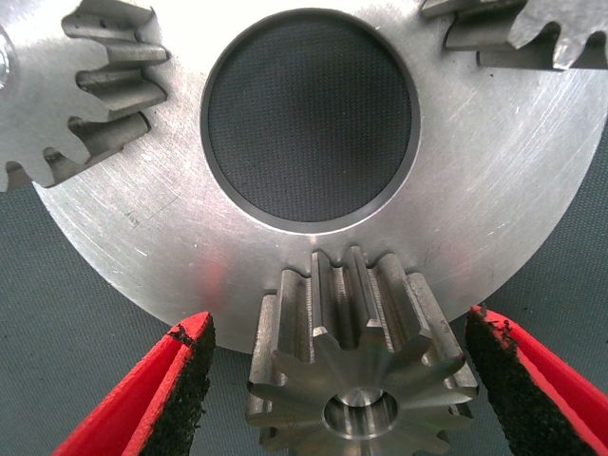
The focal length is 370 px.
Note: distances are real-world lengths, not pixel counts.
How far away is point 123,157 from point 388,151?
0.210 feet

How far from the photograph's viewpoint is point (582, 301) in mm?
118

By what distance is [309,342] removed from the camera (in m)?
0.078

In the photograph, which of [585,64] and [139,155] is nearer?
[585,64]

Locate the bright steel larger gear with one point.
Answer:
(360, 367)

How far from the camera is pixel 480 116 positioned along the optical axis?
0.271 feet

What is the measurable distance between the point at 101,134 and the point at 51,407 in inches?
4.78

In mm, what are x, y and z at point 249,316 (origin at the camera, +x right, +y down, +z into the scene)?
(-18, 27, 106)

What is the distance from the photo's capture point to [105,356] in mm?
122

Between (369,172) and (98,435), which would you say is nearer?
(98,435)

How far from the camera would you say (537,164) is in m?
0.088

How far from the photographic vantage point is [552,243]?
0.107 meters

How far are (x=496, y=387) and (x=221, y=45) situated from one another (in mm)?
97

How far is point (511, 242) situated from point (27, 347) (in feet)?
0.504

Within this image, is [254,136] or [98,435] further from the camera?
[254,136]

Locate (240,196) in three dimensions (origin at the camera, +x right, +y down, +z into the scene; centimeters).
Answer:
(-1.8, -0.7, 9.6)

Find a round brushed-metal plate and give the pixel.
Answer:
(494, 181)

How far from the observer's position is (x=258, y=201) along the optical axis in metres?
0.098

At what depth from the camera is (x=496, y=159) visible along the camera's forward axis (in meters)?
0.087
